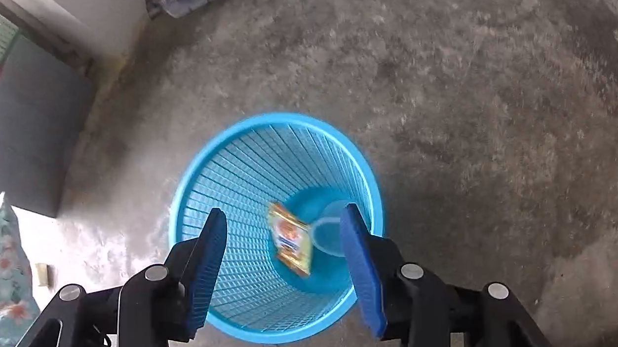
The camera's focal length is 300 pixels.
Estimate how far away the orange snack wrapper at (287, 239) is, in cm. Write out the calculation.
True size ≈ 6.0 cm
Edge pixels: (273, 241), (312, 237)
Size in the image = √((312 − 273)² + (241 − 237)²) = 39 px
Depth = focal length × true size ÷ size in the image = 300 × 6.0 ÷ 39 = 46.2 cm
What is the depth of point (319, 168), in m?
0.418
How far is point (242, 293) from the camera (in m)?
0.365
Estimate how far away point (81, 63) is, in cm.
97.5
